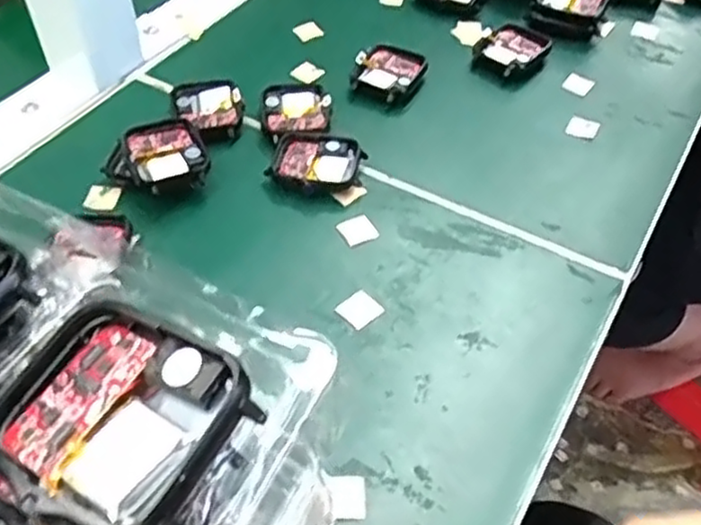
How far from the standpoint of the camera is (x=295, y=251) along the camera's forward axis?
342 mm

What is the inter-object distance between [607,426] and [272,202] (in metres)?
0.915

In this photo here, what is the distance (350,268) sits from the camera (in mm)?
335

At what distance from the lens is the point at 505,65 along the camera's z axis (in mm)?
429

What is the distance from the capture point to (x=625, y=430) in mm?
1113

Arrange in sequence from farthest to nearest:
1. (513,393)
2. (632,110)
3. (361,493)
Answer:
1. (632,110)
2. (513,393)
3. (361,493)

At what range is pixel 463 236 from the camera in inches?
13.65

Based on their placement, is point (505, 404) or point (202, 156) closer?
point (505, 404)

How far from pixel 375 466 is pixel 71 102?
0.272 metres

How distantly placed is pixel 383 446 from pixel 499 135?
0.667 feet

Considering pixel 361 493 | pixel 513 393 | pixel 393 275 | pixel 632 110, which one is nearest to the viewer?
pixel 361 493

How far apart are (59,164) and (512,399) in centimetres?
26.3

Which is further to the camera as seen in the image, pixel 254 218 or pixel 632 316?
pixel 632 316

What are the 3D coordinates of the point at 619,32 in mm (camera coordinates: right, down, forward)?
(174, -148, 466)

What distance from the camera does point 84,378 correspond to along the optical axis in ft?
0.451

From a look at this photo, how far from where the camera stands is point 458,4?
473mm

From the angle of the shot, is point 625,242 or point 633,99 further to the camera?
point 633,99

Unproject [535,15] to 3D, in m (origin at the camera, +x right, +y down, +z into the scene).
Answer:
(0.119, -0.160, 0.467)

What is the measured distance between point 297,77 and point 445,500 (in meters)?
0.267

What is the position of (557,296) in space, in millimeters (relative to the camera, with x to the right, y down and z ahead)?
(93, 15, 323)

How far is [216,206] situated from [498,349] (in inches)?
6.06

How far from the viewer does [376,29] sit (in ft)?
1.537

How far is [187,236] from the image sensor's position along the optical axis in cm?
34.7
